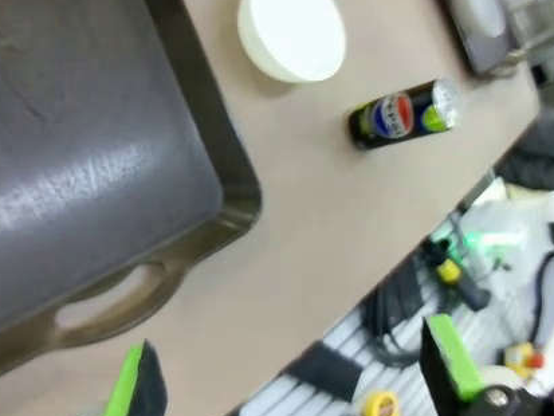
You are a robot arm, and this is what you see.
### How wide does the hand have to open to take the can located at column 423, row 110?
approx. 4.3 cm

